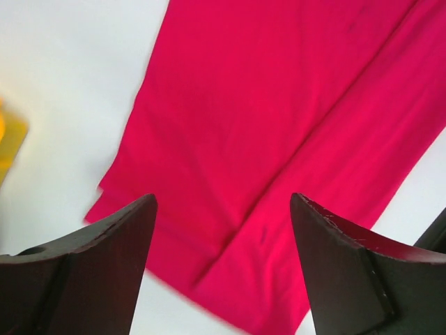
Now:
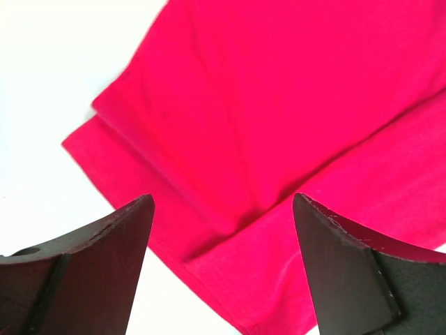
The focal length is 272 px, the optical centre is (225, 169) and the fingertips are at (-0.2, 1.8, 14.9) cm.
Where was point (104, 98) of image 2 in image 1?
[107, 179]
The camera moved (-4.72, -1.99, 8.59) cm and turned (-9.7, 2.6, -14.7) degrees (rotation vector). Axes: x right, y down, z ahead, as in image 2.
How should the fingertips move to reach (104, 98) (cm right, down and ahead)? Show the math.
Match in image 1: (107, 179)
Lens distortion: small
Without the rotation = (107, 179) rotated by (9.7, -2.6, 14.7) degrees = (97, 100)
Shift in x = 97 − 104 = -7 px, too small to triangulate
Depth by eye ≈ 22.1 cm
Right of the camera = (x − centre x) × depth / focal length = (104 − 225) × 22.1 / 272 = -9.8 cm
Down from the camera = (y − centre y) × depth / focal length = (98 − 169) × 22.1 / 272 = -5.8 cm
From the fingertips = (right, down, depth) − fingertips = (-9.8, -5.8, 22.1) − (-0.2, 1.8, 14.9) = (-9.6, -7.6, 7.2) cm
Between the fingers? no
